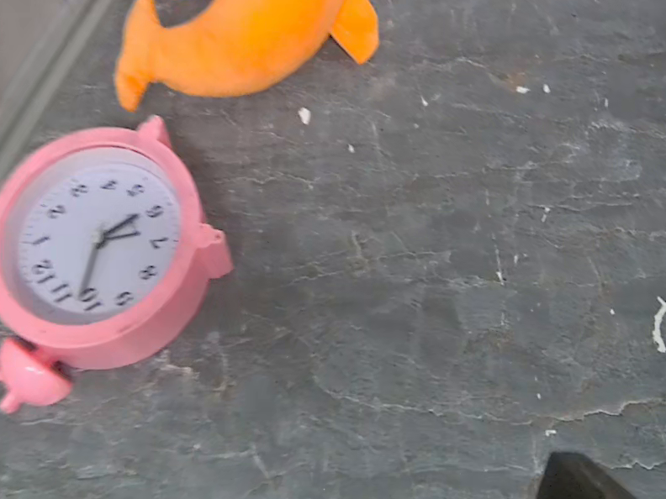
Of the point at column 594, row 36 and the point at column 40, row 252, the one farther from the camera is the point at column 594, row 36.
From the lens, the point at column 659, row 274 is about 12 inches away.
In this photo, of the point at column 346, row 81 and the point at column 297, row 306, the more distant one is the point at column 346, row 81.
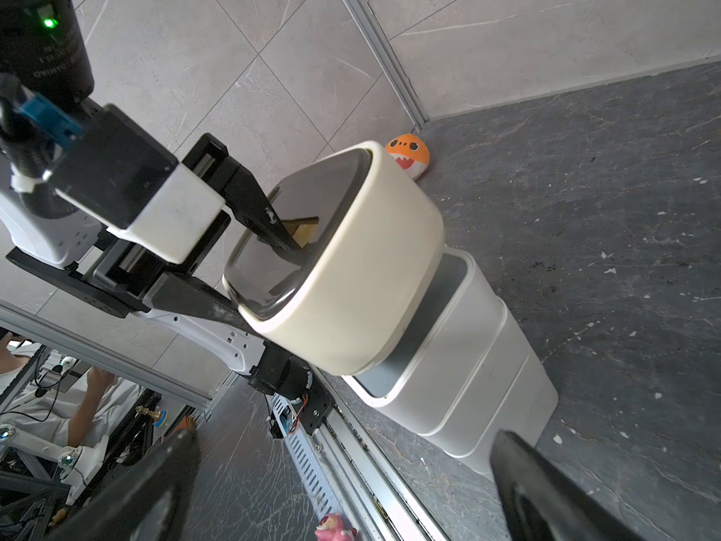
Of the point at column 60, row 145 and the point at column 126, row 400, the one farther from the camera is the point at column 126, row 400.
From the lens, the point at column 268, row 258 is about 8 inches away.
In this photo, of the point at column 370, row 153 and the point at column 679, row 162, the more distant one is the point at column 679, row 162.
